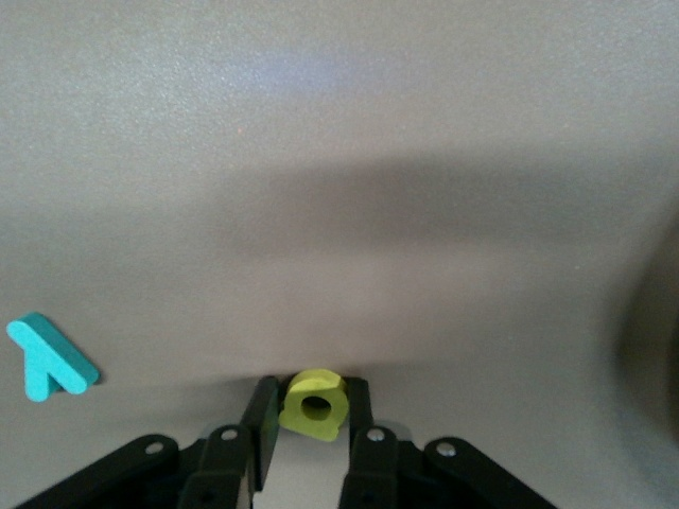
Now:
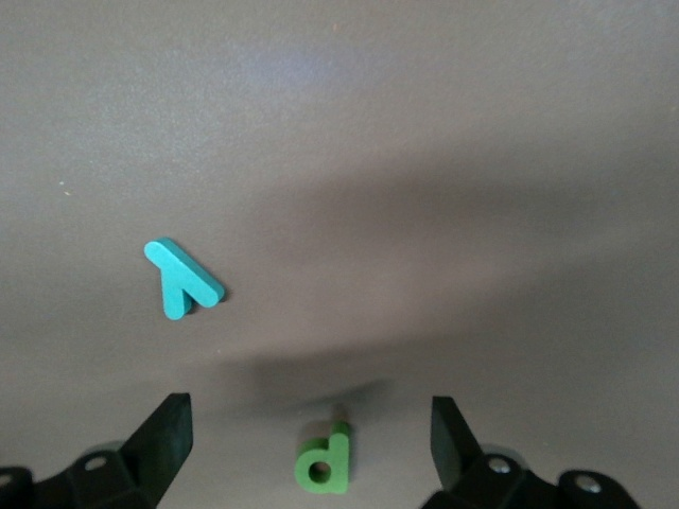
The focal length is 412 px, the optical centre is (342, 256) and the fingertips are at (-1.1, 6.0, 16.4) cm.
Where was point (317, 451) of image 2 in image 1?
out of view
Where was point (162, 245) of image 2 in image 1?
[28, 325]
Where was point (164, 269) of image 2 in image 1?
[29, 351]
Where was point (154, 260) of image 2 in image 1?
[17, 340]
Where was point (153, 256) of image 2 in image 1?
[17, 336]
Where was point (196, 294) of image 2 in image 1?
[63, 379]
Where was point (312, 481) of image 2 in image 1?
out of view
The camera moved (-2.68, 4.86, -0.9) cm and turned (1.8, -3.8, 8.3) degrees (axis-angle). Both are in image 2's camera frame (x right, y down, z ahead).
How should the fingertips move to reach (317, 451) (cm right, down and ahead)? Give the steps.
Match in image 1: out of view, so can't triangulate
Depth by eye ~ 17.9 cm
Right of the camera = (x - centre x) * depth / focal length = (317 - 342) * 17.9 / 412 = -1.1 cm
Down from the camera = (y - centre y) * depth / focal length = (451 - 256) * 17.9 / 412 = 8.5 cm
Offset = (right, down, depth) - fingertips = (-1.1, 8.5, 17.9) - (-1.1, 6.0, 16.4) = (0.0, 2.5, 1.5) cm
Would the fingertips close on that exact spot? no
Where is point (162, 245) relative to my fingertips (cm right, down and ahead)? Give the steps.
Match in image 1: (28, 325)
Lens distortion: small
Corrected for the turn = (28, 325) rotated by (-1.8, 3.8, -8.3) degrees = (80, 376)
Shift in y = 376 - 245 = 131 px
Pixels from centre = 376 - 256 = 120 px
Depth = (focal length * move down - pixels from centre * move ahead) / shift = (412 * 4.86 - 120 * (-0.9)) / 131 = (2002.32 - (-108)) / 131 = 2110.32 / 131 = 16.1 cm
Right of the camera = (x - centre x) * depth / focal length = (162 - 342) * 16.1 / 412 = -7.0 cm
Down from the camera = (y - centre y) * depth / focal length = (245 - 256) * 16.1 / 412 = -0.4 cm
Offset = (right, down, depth) - fingertips = (-7.0, -0.4, 16.1) - (-1.1, 6.0, 16.4) = (-5.9, -6.4, -0.3) cm
Would the fingertips close on that exact spot? no
